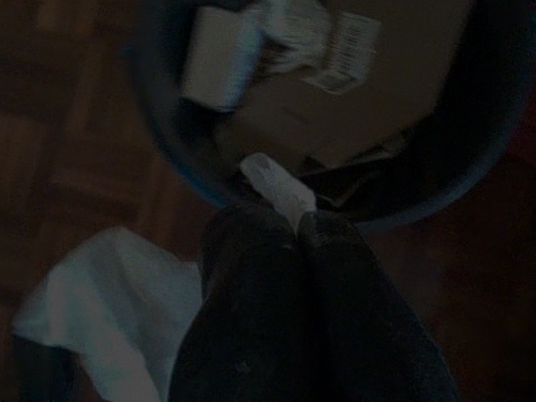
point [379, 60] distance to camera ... 17.7 in
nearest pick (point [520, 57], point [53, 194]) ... point [520, 57]
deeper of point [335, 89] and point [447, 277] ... point [447, 277]
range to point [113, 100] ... 25.8 in
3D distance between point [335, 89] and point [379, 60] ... 1.9 in
